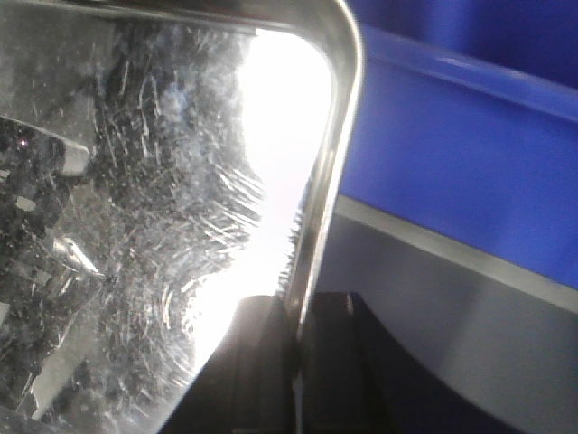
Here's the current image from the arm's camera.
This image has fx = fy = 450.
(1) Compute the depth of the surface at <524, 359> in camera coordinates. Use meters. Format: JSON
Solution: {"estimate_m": 0.329}
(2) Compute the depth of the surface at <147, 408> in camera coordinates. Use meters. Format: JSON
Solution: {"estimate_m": 0.144}
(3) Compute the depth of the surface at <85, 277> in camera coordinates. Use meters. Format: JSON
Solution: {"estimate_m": 0.156}
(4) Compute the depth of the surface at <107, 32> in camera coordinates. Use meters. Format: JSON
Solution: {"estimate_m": 0.157}
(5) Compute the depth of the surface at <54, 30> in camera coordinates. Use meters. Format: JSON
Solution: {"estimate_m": 0.163}
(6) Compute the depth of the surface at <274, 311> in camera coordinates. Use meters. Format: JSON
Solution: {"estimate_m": 0.102}
